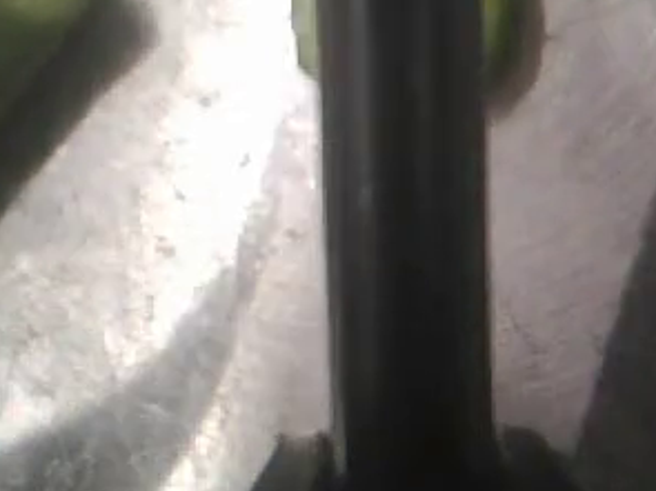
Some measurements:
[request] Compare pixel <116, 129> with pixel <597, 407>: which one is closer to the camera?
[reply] Pixel <597, 407>.
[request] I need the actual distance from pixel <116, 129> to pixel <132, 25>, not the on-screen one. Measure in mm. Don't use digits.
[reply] Fourteen millimetres.
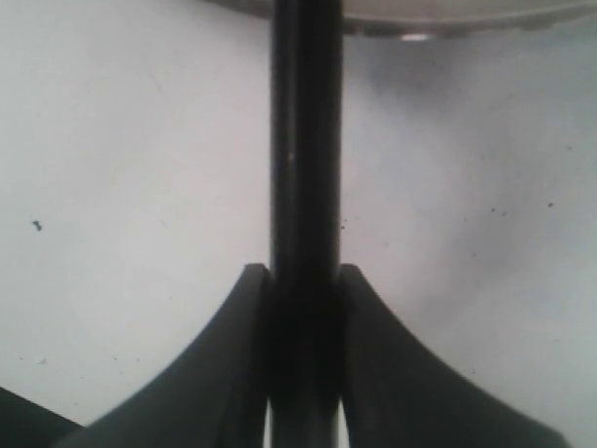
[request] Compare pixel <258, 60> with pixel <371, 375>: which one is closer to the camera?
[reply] Pixel <371, 375>.
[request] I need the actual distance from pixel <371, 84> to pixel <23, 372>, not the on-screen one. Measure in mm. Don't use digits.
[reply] One hundred fifty-four millimetres.
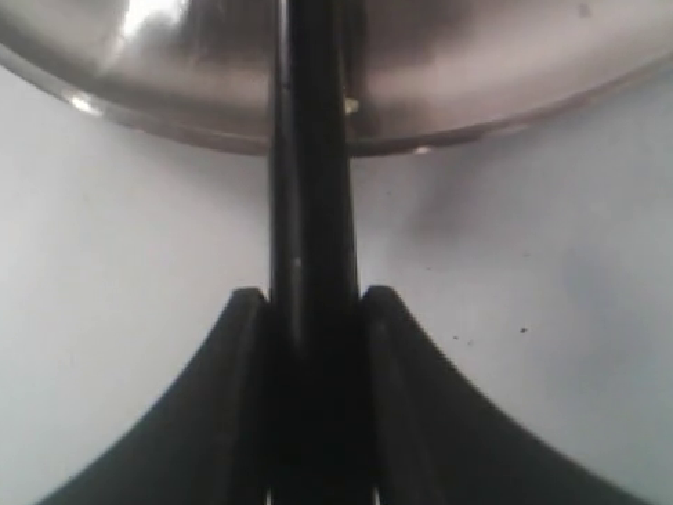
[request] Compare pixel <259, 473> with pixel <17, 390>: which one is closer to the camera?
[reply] Pixel <259, 473>.
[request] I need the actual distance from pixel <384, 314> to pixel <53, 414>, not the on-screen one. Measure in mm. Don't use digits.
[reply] One hundred two millimetres.
